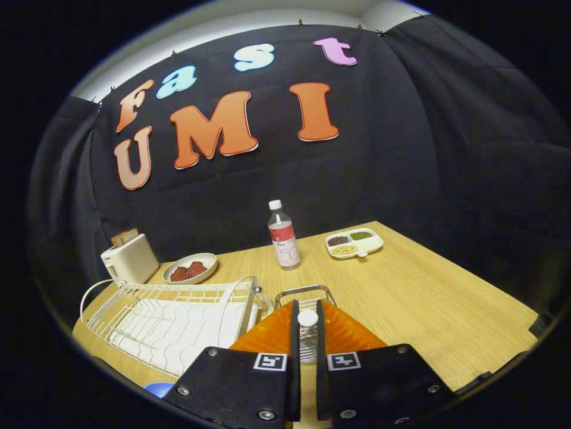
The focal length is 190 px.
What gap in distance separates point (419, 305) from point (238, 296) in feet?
1.117

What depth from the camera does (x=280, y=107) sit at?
61.9cm

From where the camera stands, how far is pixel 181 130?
626 millimetres

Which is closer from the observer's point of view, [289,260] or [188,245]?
[289,260]

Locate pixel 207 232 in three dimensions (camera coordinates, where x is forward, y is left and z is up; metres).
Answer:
(0.720, 0.308, -0.075)

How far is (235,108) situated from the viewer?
615mm

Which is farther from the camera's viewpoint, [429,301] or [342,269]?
[342,269]

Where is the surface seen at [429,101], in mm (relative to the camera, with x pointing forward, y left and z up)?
(541, -616, 601)

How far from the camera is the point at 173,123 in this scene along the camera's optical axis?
61.8 centimetres

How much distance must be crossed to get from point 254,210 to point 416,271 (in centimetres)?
56.0

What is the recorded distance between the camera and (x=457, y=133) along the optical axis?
47.2cm

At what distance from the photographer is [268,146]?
2.142ft

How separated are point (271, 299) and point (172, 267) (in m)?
0.393

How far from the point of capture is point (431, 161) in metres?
0.649

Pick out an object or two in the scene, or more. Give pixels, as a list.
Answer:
- small wire basket [303,292]
- white wire dish rack [169,319]
- white toaster [128,257]
- water bottle [283,235]
- spoon [308,341]
- ribbed orange plate [348,334]

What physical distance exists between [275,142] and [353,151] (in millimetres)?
290

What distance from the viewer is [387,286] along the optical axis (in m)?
0.301

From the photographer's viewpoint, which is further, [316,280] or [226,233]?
[226,233]
